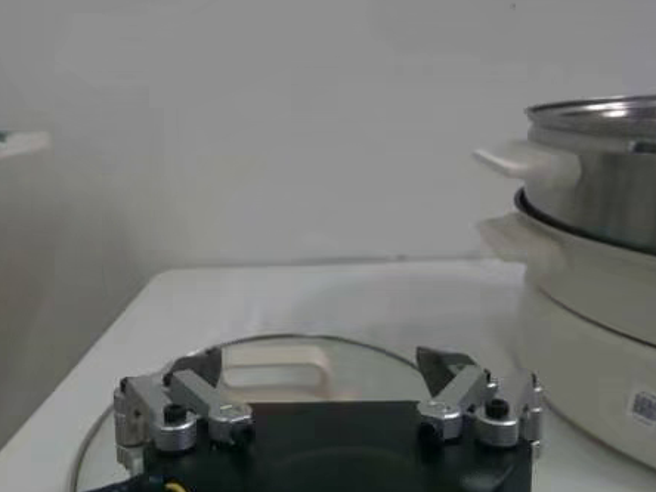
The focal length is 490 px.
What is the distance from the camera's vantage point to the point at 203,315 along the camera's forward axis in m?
0.553

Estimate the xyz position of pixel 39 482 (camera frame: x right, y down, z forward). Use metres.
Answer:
(-0.201, 0.164, 0.323)

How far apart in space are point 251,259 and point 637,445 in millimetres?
509

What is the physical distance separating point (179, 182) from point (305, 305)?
0.262 m

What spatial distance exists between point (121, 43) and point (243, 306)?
379 mm

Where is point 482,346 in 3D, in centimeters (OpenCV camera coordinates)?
(14.7, 9.6, 47.7)

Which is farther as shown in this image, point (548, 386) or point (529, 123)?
point (529, 123)

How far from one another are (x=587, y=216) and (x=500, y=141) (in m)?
0.364

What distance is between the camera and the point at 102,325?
0.743 meters

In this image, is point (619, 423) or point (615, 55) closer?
point (619, 423)

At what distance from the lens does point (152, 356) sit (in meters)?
0.471

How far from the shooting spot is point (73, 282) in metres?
0.721

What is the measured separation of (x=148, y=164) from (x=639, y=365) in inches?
23.54

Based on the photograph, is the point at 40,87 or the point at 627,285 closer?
the point at 627,285

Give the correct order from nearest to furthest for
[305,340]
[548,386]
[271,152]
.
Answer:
[548,386]
[305,340]
[271,152]

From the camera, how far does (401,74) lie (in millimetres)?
626

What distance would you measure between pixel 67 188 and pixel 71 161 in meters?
0.040

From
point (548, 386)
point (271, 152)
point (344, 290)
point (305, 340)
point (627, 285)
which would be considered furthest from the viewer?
point (271, 152)

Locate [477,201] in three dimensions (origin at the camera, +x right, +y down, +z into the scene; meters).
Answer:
(0.203, -0.061, 0.678)

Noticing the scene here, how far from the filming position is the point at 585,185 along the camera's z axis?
30.9 cm

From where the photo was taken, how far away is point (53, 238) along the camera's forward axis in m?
0.698

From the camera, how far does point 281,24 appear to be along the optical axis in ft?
1.991

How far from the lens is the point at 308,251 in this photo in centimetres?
70.3
